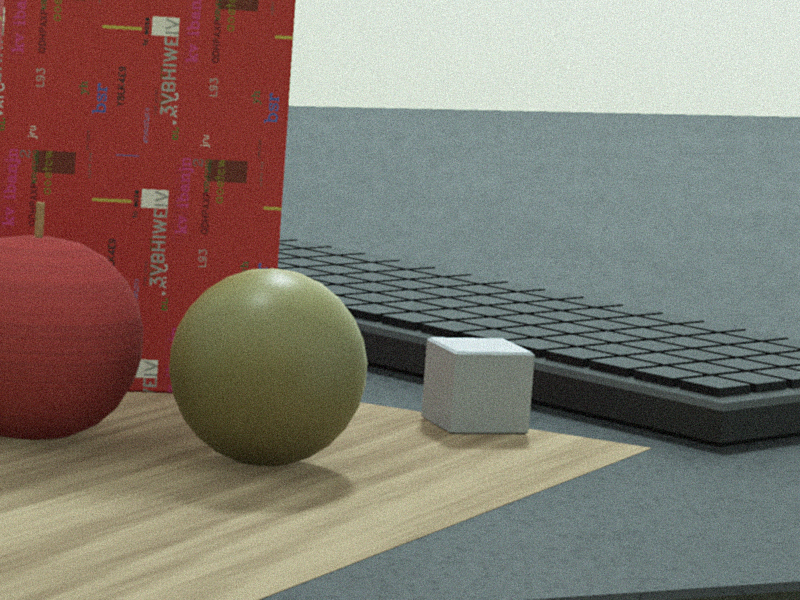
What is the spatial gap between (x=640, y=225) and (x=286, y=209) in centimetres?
17.6

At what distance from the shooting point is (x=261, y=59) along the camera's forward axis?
3.421 feet

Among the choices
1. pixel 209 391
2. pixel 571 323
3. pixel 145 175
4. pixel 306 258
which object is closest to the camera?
pixel 209 391

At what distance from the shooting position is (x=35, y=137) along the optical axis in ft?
3.391

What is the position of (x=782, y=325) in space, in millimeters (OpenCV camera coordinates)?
(151, 10, 1305)

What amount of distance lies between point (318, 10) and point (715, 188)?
2.327m

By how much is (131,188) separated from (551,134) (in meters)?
1.024

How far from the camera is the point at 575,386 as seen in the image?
1.069 meters

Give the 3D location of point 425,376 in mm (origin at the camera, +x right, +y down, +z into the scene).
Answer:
(8, 24, 1040)

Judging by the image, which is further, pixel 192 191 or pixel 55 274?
pixel 192 191

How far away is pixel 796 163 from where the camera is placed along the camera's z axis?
1976 millimetres

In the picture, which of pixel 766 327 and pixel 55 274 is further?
pixel 766 327

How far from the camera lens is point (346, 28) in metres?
4.084

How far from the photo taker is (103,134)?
1.037 metres

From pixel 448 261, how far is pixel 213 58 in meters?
0.395

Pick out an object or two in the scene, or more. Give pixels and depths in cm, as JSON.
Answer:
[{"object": "block", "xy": [477, 386], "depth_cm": 101.9}]

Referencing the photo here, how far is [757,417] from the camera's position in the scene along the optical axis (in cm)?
104.1

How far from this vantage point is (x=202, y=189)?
3.431 ft
